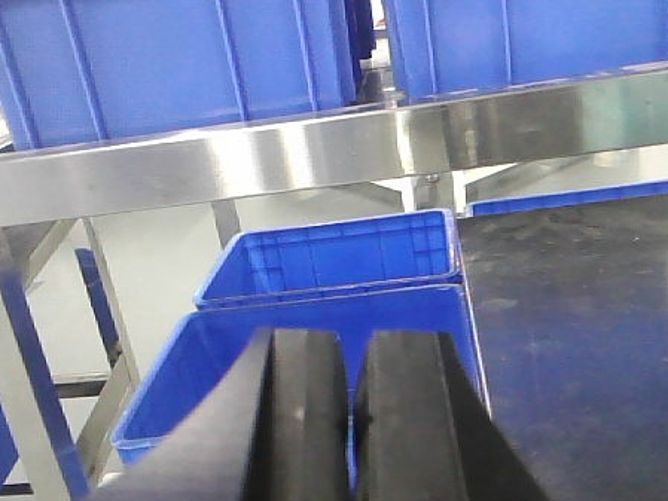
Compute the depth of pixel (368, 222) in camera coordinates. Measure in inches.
around 54.5 inches
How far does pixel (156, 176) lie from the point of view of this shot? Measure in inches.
around 25.2 inches
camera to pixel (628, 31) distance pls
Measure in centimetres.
around 62.6 centimetres
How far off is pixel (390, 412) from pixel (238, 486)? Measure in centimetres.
around 2.7 centimetres
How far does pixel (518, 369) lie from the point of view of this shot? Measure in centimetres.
around 41.2 centimetres
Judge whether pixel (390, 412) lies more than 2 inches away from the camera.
yes
